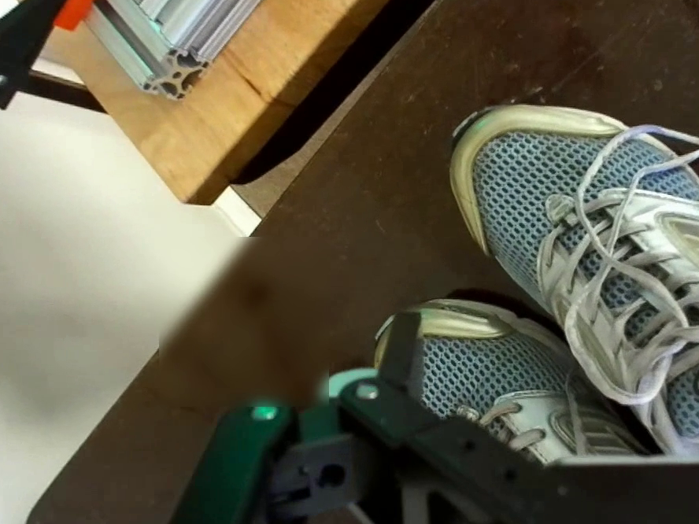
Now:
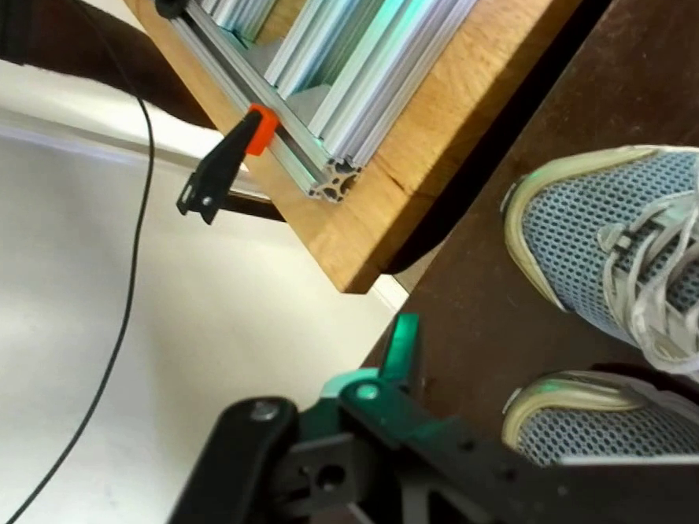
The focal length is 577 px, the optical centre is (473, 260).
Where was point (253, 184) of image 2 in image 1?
[62, 64]
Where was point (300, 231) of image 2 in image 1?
[127, 128]
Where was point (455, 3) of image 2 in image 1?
out of view
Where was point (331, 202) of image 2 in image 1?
[170, 99]
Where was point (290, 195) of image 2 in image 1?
[113, 83]
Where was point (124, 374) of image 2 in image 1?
out of view
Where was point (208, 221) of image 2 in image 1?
[1, 105]
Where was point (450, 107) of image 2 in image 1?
[317, 8]
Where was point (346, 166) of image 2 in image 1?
[190, 59]
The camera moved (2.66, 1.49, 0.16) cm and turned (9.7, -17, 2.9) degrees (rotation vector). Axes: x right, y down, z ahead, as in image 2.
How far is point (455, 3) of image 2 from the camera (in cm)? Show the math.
In image 1: out of view, so can't triangulate
Depth ≈ 40.1 cm
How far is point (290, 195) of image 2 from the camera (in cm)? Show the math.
In image 1: (113, 83)
Lens distortion: small
Corrected for the turn = (113, 83) rotated by (-9.7, 17, -2.9) degrees = (321, 212)
Parallax in x = 321 - 290 = 31 px
Pixels from centre = 321 - 473 = -152 px
Depth = (focal length * move right - pixels from centre * move ahead) / parallax = (577 * 2.66 - (-152) * 0.16) / 31 = (1534.82 - (-24.32)) / 31 = 1559.14 / 31 = 50.3 cm
